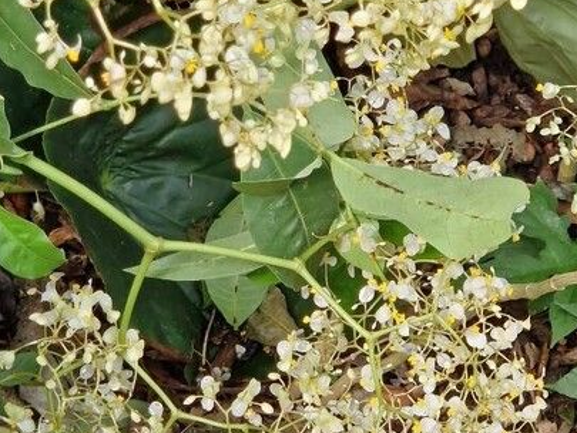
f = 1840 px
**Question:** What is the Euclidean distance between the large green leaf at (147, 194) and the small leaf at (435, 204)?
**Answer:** 17.8 cm

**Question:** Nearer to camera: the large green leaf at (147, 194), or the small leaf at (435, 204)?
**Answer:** the small leaf

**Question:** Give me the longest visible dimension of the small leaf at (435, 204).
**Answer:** 6.5 cm

